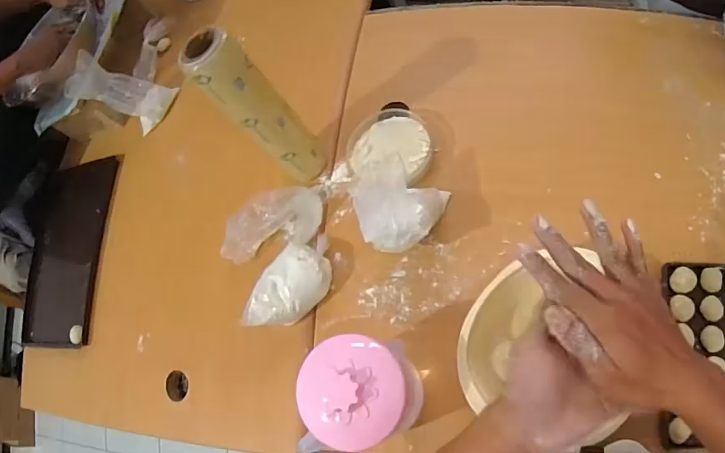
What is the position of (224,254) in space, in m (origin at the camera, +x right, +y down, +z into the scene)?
(-0.208, 0.034, 0.749)

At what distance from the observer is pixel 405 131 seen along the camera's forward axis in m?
0.722

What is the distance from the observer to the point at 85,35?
80.5 centimetres

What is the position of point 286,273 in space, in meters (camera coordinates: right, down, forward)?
(-0.102, 0.058, 0.672)

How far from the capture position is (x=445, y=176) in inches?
28.09

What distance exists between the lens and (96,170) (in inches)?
37.18

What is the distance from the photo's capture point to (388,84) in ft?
2.626

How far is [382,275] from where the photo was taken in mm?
690

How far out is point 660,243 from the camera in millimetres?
576

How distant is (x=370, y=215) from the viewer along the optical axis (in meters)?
0.623

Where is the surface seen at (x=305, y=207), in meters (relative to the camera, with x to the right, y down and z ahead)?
(-0.082, -0.028, 0.728)

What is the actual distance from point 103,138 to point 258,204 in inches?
18.98

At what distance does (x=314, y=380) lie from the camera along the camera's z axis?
501mm
